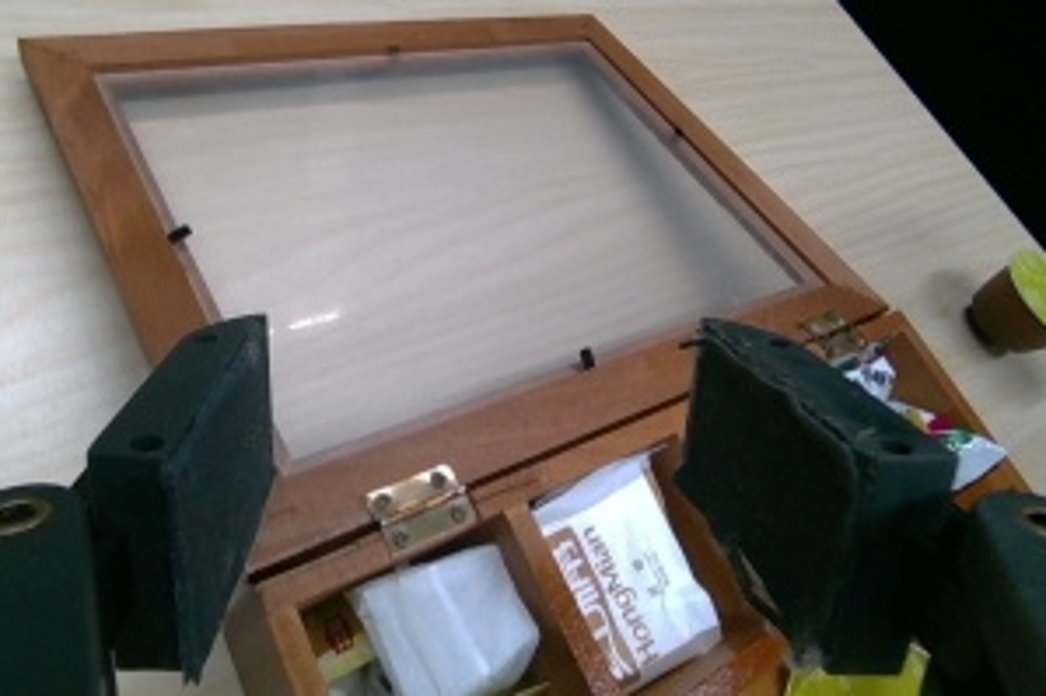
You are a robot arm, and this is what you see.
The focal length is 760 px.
### How far should the jaws open to grab the small metal hinge at [421, 508]? [centimeters] Number only.
2.1

### The box or the small metal hinge at [421, 508], farther from camera?
box

